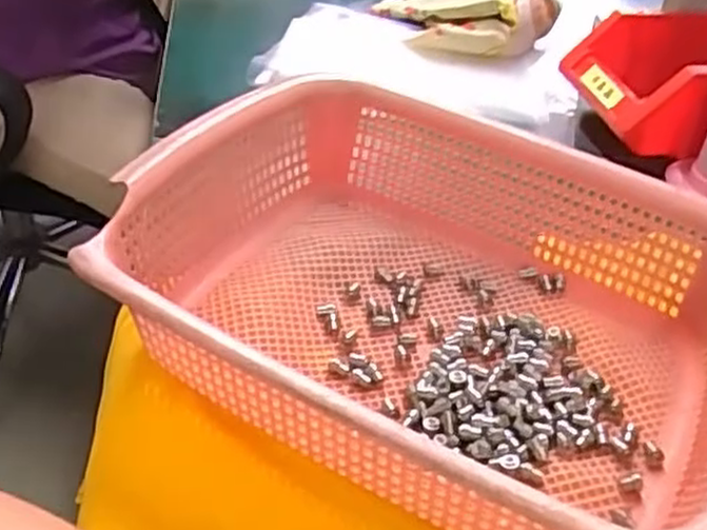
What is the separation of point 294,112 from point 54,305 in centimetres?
117.8

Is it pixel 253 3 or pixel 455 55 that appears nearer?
pixel 455 55

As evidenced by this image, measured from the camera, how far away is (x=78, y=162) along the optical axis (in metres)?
0.981

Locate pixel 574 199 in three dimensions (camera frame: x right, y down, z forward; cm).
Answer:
(12.0, -3.5, 42.2)

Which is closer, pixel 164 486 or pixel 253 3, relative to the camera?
pixel 164 486

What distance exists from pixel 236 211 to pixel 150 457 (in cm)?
14.5

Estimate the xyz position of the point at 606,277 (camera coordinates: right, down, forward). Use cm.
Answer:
(14.0, 0.7, 43.3)

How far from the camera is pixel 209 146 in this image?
0.407m

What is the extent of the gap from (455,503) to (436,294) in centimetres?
15.4

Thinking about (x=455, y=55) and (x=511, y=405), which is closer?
(x=511, y=405)

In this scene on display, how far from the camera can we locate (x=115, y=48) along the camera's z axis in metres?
1.085

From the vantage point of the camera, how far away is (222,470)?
0.342 m

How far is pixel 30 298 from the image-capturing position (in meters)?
1.492

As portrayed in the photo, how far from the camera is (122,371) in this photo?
0.384 meters

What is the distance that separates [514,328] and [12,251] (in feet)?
4.067

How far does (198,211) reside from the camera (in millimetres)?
411

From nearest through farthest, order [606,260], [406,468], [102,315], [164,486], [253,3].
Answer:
[406,468] → [164,486] → [606,260] → [253,3] → [102,315]

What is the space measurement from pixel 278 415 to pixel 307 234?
0.159m

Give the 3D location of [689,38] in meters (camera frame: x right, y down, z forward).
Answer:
(0.285, -0.191, 0.645)

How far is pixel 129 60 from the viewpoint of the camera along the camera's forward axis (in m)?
1.101

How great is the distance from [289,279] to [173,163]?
91mm

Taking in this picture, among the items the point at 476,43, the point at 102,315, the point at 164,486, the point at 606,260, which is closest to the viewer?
the point at 164,486

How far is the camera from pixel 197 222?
1.349 feet
